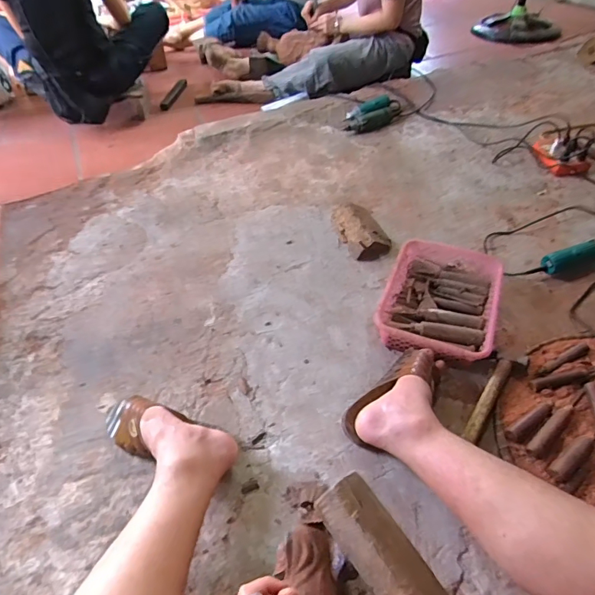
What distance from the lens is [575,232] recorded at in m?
1.052

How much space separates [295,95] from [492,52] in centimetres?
70.6

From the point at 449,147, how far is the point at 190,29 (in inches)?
57.74

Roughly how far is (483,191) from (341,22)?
875 millimetres

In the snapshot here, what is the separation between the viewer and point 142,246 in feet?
3.907

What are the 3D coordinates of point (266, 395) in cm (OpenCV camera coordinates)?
(-6.0, 19.1, 85.7)

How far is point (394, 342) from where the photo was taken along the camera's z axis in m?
0.897

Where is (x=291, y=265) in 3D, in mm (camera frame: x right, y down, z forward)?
(-16, -79, 1102)

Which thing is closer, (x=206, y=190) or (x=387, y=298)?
(x=387, y=298)

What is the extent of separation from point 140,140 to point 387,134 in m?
0.873

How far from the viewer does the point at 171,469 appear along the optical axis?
66.0 cm

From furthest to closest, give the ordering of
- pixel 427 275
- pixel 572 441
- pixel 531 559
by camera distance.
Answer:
pixel 427 275
pixel 572 441
pixel 531 559

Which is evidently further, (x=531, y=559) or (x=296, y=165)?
(x=296, y=165)

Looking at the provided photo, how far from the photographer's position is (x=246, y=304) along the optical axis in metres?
1.008

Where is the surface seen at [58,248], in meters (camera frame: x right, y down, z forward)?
(-0.657, -0.134, 1.226)

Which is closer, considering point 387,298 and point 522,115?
point 387,298

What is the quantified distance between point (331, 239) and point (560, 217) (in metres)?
0.573

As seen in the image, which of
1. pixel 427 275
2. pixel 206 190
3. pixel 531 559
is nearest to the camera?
pixel 531 559

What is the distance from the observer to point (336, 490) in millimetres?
379

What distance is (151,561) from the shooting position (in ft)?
1.787

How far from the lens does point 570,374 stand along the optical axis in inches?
33.41

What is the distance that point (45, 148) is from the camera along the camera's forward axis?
1.613 meters

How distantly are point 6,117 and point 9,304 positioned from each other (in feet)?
3.733
